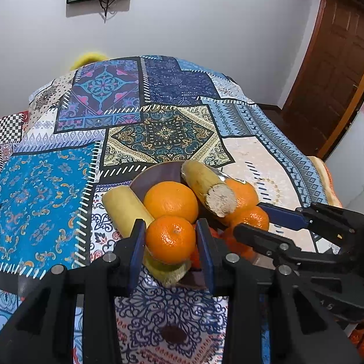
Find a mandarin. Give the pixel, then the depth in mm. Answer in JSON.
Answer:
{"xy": [170, 238], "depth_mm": 103}

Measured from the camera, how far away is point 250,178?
29.8cm

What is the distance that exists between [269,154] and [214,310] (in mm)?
305

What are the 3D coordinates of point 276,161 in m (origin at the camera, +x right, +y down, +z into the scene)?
(0.191, -0.041, 0.320)

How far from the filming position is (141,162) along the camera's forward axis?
10.86 inches

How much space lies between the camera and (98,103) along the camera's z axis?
13.92 inches

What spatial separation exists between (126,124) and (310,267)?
37.5 centimetres

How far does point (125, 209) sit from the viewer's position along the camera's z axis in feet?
0.538

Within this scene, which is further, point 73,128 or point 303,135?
point 303,135

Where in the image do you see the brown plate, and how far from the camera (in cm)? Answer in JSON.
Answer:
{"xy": [155, 172], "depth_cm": 25.6}

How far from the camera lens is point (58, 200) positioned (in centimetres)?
20.8

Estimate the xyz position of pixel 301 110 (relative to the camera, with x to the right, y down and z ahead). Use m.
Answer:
(1.389, -0.815, 1.586)

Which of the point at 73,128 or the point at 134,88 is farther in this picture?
the point at 134,88

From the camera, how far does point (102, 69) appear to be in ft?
1.258

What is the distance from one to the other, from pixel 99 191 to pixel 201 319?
20.8cm

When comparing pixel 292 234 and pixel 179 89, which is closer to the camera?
pixel 292 234

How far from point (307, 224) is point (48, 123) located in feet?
1.563

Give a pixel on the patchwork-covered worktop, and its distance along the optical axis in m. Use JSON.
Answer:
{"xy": [41, 194], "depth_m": 0.205}

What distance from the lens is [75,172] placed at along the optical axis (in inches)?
10.20

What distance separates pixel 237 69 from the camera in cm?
135.3
